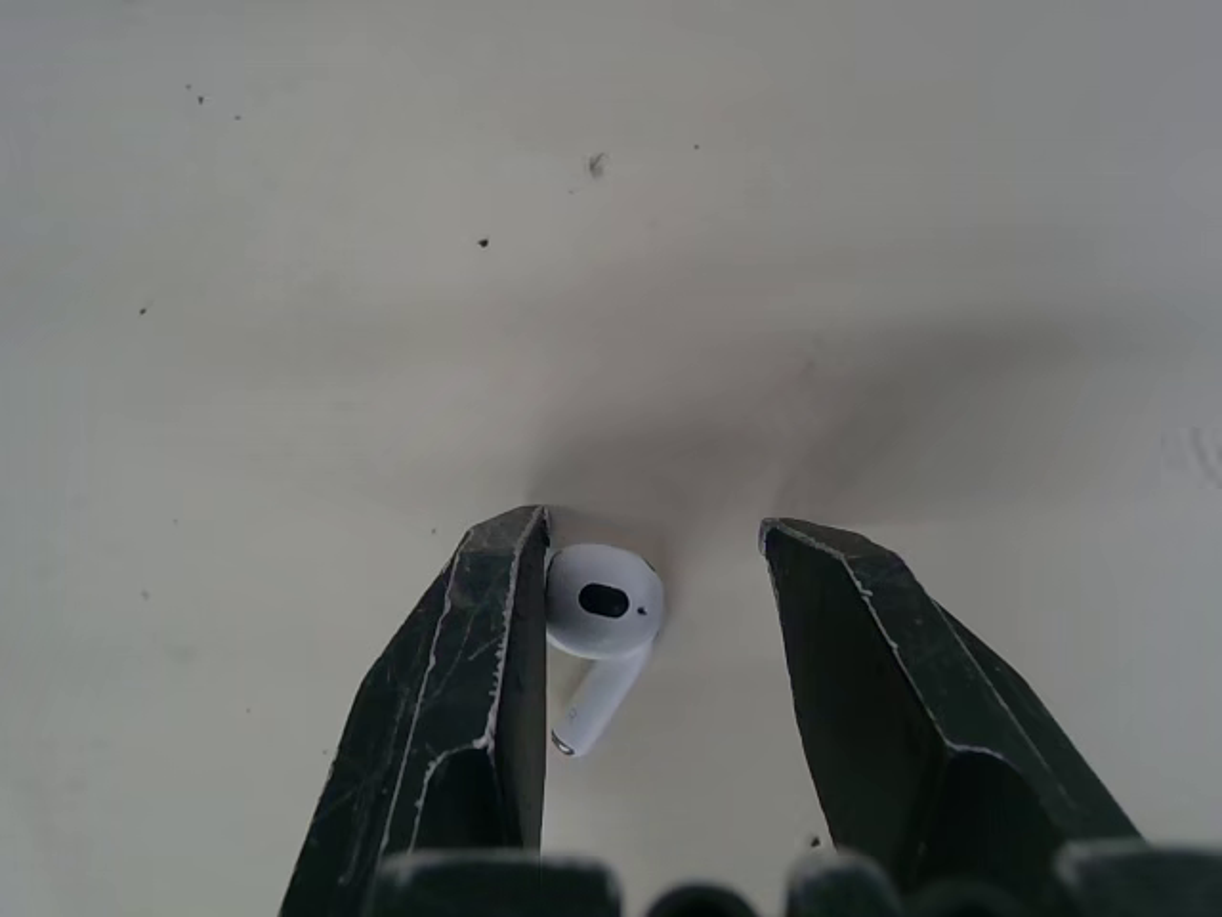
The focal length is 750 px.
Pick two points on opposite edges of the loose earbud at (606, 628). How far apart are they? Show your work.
Physical size ≈ 2.6 cm
Edge pixels: (606, 545), (606, 725)
Apparent size = 725 − 545 = 180 px
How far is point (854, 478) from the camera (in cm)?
10.7
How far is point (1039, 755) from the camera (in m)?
0.06
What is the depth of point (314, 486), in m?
0.11
